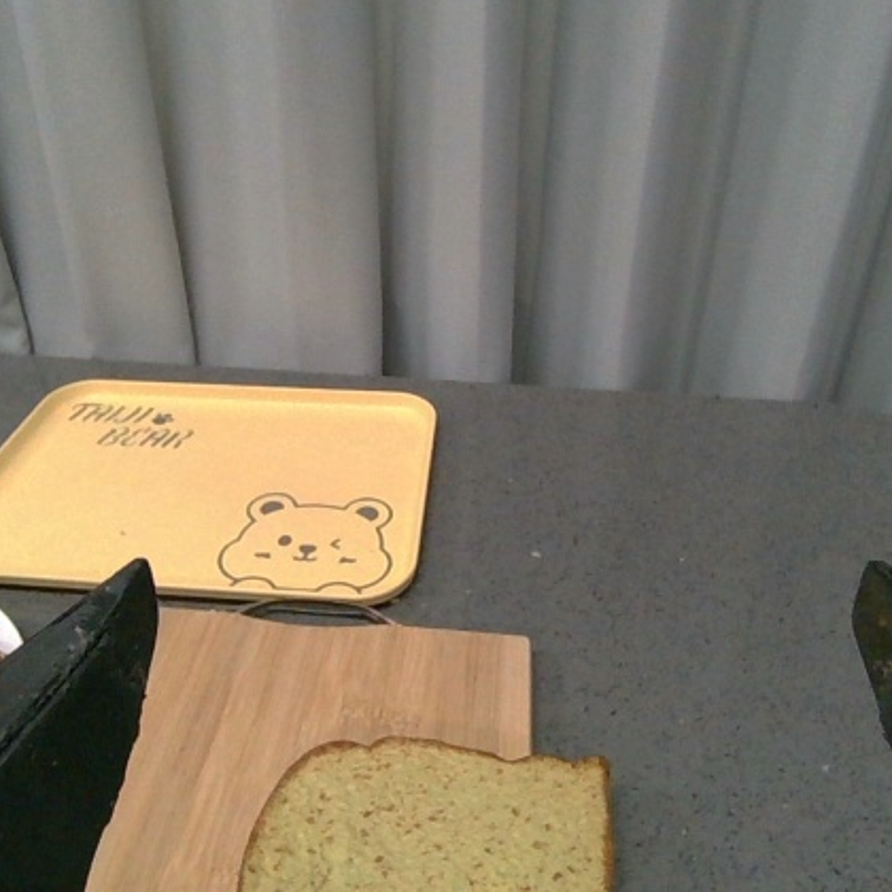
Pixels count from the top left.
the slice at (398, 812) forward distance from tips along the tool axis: 140mm
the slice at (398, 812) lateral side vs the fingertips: Left
